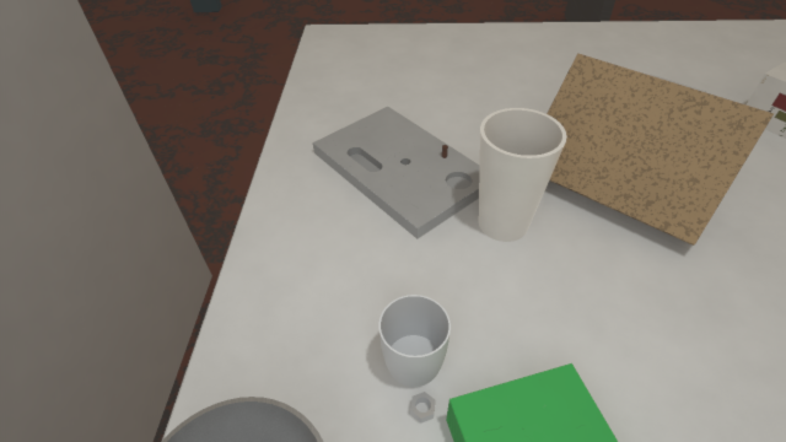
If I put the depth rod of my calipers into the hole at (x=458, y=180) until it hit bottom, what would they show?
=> 7 mm.
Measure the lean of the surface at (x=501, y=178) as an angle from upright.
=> 6°.
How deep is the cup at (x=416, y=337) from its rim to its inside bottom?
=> 47 mm.
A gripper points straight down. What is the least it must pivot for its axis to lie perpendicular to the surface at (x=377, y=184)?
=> 1°.
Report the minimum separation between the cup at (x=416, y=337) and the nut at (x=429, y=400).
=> 7 mm.
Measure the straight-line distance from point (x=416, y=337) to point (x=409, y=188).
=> 155 mm.
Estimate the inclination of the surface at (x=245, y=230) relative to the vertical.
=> 90°.
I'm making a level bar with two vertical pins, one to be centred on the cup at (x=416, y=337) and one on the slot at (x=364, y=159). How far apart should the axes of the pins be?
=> 223 mm.
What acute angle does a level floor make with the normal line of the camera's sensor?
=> 46°.
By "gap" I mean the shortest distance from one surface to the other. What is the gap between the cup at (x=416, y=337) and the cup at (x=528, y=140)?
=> 112 mm.
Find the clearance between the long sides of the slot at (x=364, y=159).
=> 17 mm.
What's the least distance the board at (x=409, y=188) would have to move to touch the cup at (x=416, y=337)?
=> 97 mm.
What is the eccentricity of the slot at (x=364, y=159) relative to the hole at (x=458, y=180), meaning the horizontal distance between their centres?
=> 100 mm.
